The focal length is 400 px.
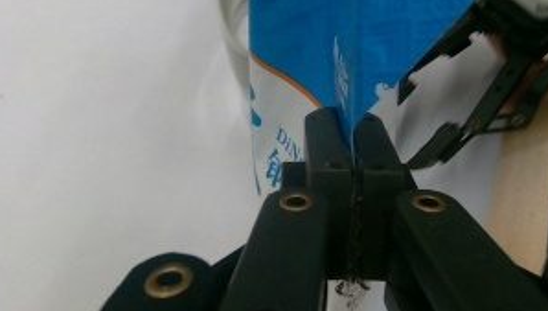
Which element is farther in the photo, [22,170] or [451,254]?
[22,170]

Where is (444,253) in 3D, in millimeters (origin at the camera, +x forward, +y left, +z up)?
(62, -27, -16)

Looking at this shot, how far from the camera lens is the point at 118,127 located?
31.2 centimetres

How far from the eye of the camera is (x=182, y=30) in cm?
34.5

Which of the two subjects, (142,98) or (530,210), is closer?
(530,210)

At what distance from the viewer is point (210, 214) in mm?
282

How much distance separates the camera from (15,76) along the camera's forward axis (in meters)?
0.34

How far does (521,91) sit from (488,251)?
205mm

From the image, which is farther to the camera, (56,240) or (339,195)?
(56,240)

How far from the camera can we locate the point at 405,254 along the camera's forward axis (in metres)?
0.07

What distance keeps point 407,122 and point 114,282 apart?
0.767ft

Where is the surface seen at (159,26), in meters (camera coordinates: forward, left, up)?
(0.348, 0.097, 0.110)

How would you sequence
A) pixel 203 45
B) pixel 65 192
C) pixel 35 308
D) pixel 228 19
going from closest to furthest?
pixel 228 19, pixel 35 308, pixel 65 192, pixel 203 45

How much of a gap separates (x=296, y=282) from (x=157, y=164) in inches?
10.06

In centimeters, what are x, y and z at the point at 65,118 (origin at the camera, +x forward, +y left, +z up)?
(31.9, 15.8, 2.8)

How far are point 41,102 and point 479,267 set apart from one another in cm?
34.6

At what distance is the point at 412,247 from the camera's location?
68mm

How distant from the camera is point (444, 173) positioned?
11.06 inches

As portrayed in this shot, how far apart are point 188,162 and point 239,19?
0.366 ft

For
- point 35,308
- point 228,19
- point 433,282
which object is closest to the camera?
point 433,282

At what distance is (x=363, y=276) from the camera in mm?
89

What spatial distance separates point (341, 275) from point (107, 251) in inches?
8.99

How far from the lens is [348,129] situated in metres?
0.10
